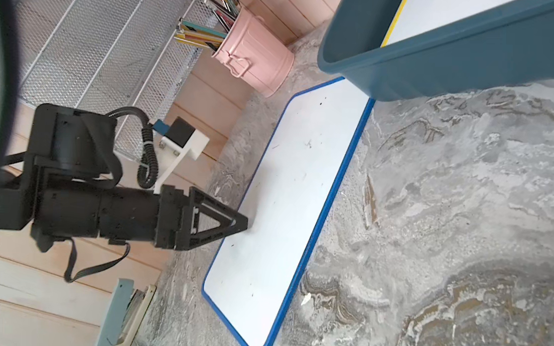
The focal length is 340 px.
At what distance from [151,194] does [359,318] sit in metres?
0.253

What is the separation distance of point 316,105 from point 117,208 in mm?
259

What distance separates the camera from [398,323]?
0.197m

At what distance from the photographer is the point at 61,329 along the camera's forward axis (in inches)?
27.11

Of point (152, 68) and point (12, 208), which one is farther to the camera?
point (152, 68)

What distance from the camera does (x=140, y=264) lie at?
2.384 feet

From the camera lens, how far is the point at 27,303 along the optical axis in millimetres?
665

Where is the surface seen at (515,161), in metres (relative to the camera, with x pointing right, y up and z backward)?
(0.140, 0.006, -0.181)

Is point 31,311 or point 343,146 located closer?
point 343,146

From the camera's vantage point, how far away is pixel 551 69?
0.171 meters

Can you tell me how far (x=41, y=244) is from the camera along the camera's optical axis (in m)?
0.369

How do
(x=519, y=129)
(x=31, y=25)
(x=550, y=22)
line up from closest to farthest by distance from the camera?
1. (x=550, y=22)
2. (x=519, y=129)
3. (x=31, y=25)

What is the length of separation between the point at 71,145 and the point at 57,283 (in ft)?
1.427

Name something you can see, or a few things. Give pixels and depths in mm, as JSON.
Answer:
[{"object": "blue-framed whiteboard", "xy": [288, 212], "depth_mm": 384}]

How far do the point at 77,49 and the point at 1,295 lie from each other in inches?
16.56

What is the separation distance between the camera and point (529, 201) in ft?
0.535

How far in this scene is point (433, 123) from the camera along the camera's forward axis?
25.3 centimetres

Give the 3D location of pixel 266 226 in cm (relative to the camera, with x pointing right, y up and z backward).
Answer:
(-1.1, -6.2, -41.2)
